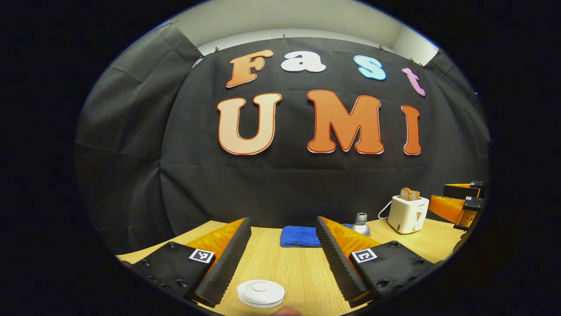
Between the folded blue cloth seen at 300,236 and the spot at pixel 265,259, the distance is 17.7 centimetres.
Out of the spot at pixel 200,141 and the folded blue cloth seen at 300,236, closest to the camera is the folded blue cloth seen at 300,236.
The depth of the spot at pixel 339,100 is 53.2 centimetres.
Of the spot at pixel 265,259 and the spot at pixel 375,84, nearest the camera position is the spot at pixel 265,259.
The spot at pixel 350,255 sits 6.1 centimetres from the camera.
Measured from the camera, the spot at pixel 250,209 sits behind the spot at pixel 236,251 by 52.0 centimetres.
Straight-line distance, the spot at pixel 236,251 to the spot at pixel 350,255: 8.2 centimetres.
